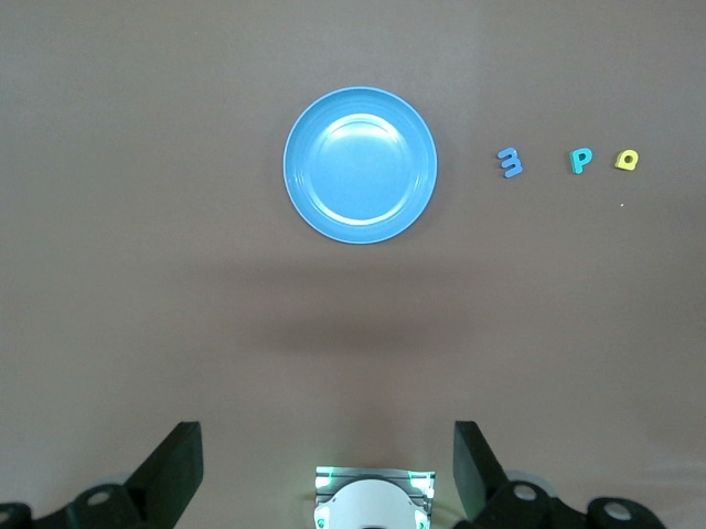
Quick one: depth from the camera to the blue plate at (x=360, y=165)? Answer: 0.565 metres
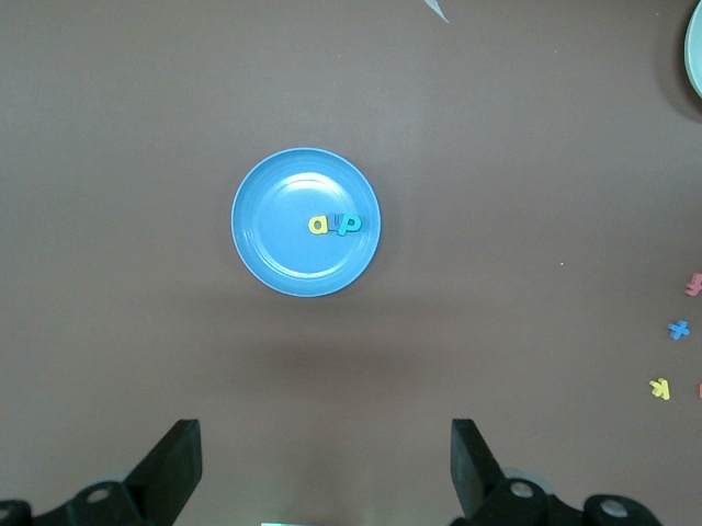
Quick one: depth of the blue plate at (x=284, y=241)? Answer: 0.583 metres
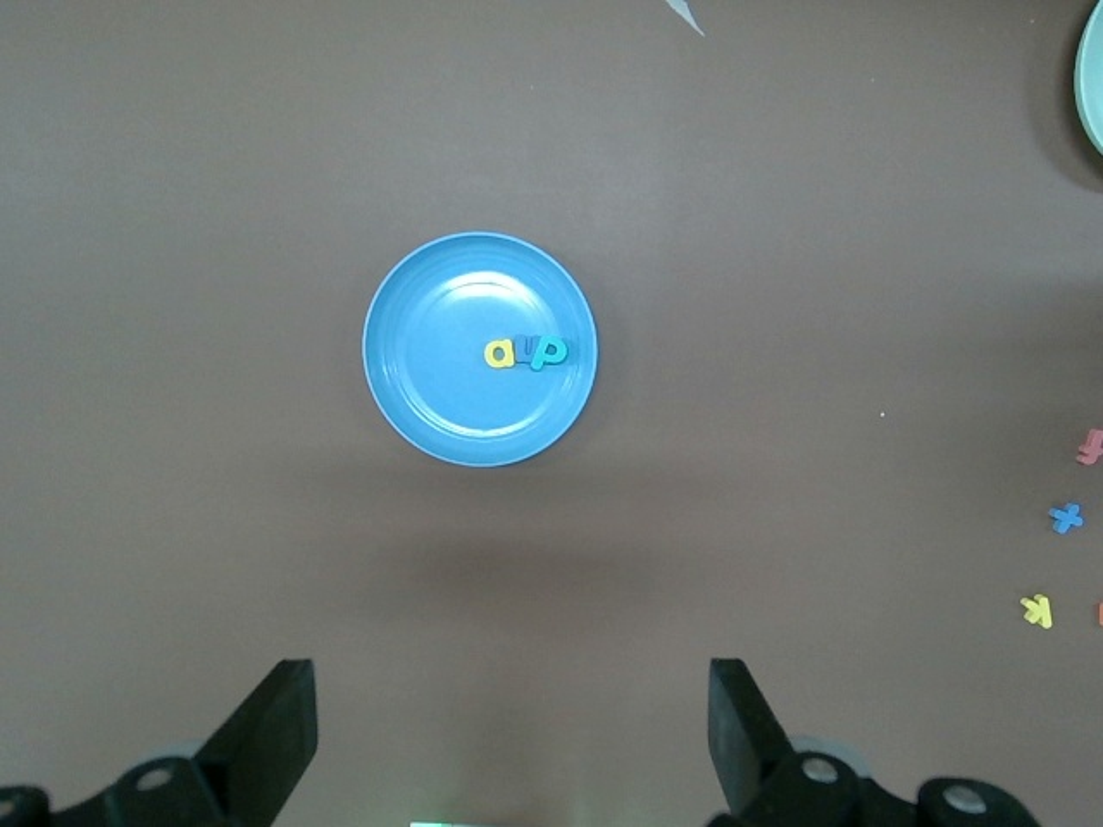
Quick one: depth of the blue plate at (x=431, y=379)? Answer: 0.582 metres
